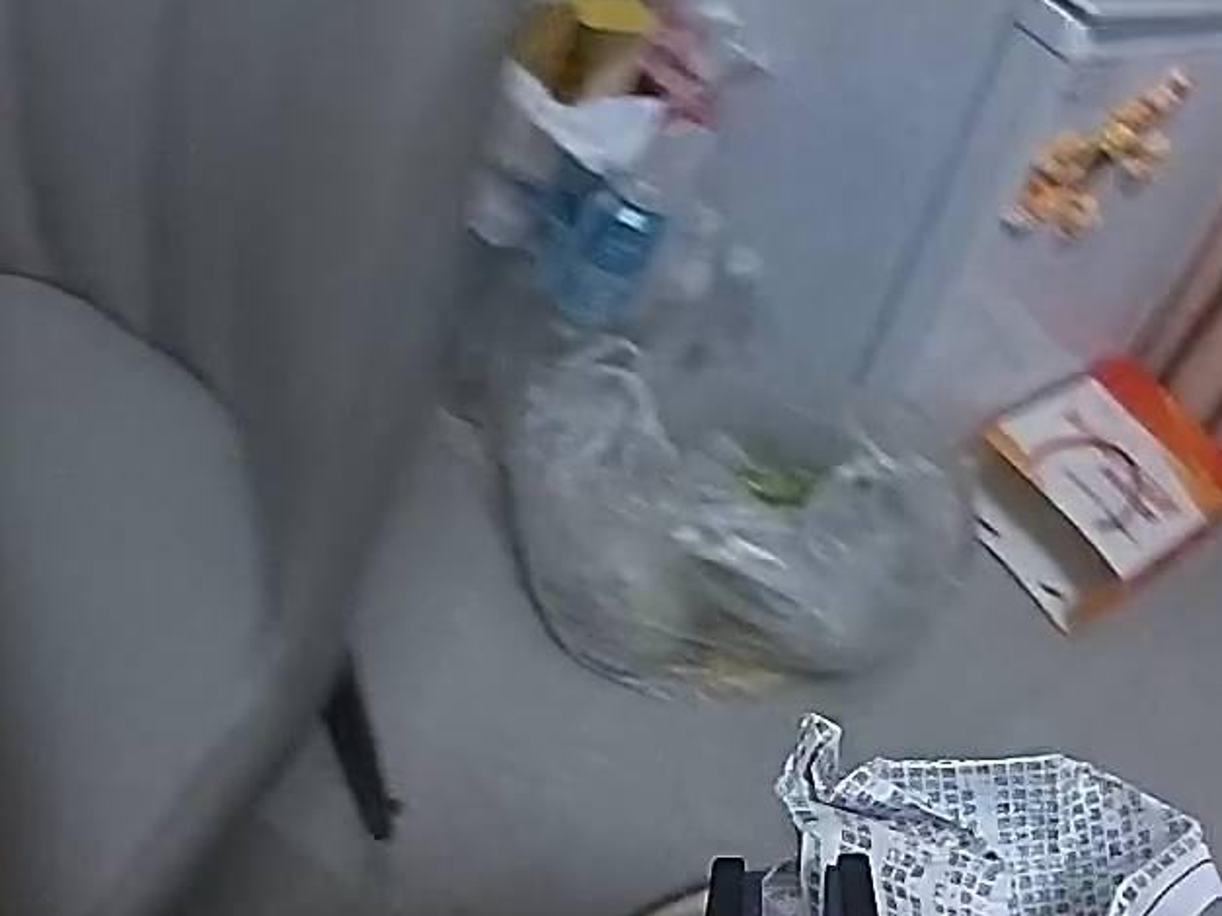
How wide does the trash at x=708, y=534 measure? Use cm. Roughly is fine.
approximately 35 cm

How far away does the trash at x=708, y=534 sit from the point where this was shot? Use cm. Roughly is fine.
approximately 91 cm

